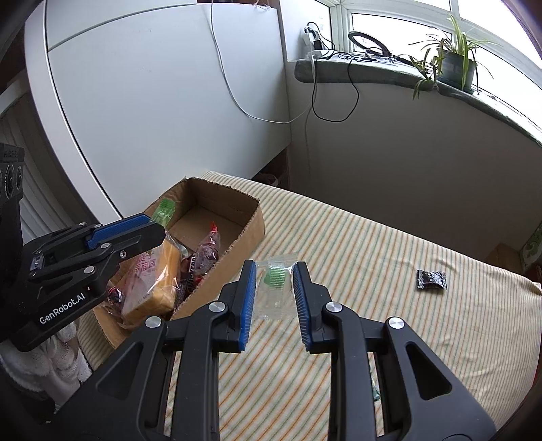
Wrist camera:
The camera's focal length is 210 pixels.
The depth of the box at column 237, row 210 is 31.8 cm.
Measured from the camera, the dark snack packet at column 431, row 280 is 20.9 cm away.
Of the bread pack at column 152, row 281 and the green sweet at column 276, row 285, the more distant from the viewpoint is the bread pack.
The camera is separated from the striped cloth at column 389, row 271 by 24.2 cm.
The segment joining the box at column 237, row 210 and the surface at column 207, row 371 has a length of 27.8 cm.
